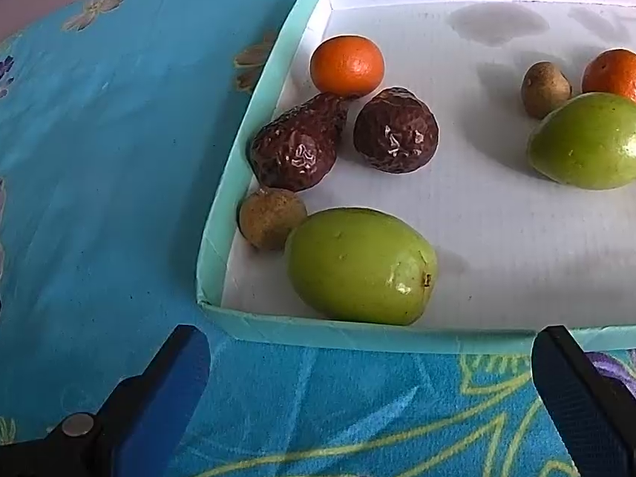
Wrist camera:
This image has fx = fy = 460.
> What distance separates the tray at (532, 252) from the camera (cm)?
16.5 centimetres.
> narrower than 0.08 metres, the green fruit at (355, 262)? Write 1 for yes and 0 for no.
1
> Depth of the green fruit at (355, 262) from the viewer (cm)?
It's 13.6 centimetres away.
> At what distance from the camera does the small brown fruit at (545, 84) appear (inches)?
The camera is 7.4 inches from the small brown fruit at (545, 84).
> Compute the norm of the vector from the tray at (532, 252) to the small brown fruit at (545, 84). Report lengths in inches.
Looks like 3.1 inches.
